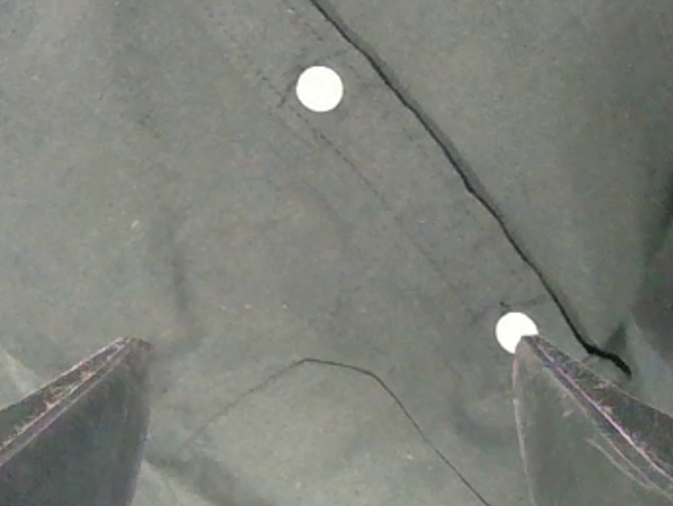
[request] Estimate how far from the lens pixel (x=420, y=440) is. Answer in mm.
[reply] 245 mm
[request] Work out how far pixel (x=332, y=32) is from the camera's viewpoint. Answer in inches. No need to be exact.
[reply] 8 in
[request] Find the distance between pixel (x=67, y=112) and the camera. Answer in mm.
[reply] 224 mm
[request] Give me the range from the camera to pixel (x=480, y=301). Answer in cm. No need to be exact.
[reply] 22 cm
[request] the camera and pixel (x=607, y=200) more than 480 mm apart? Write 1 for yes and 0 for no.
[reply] 0
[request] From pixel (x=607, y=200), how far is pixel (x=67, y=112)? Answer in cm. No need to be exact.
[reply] 15 cm
